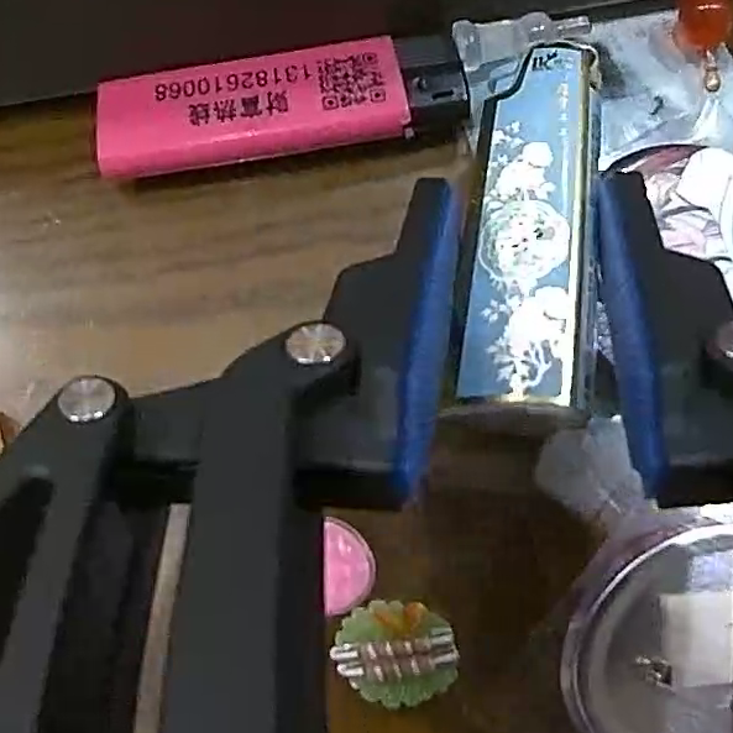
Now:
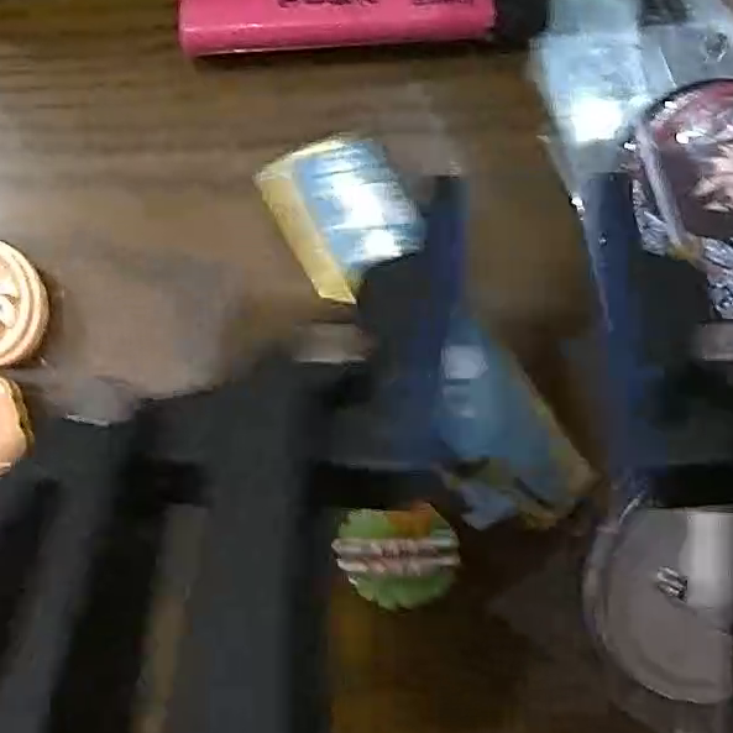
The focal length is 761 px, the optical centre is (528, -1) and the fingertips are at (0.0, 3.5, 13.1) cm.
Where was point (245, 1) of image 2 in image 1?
[159, 122]
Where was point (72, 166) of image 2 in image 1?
[12, 305]
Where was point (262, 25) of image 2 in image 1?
[177, 145]
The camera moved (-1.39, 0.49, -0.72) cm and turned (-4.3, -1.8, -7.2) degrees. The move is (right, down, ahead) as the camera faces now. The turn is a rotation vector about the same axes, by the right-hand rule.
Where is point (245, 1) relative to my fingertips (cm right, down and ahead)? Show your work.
Same point in image 1: (159, 122)
Lens distortion: too large to triangulate
Depth ≈ 15.0 cm
Right of the camera ≈ -5.9 cm
Down from the camera ≈ 0.1 cm
From the fingertips = (right, down, depth) − fingertips = (-5.9, 0.1, 15.0) − (0.0, 3.5, 13.1) = (-5.9, -3.4, 1.9) cm
Is that point where the fingertips would close? no
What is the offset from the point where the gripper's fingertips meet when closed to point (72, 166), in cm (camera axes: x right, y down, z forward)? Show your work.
Same point in image 1: (12, 305)
Lens distortion: too large to triangulate
Depth ≈ 13.2 cm
Right of the camera ≈ -9.3 cm
Down from the camera ≈ 3.4 cm
From the fingertips = (right, down, depth) − fingertips = (-9.3, 3.4, 13.2) − (0.0, 3.5, 13.1) = (-9.3, -0.1, 0.1) cm
Is that point where the fingertips would close? no
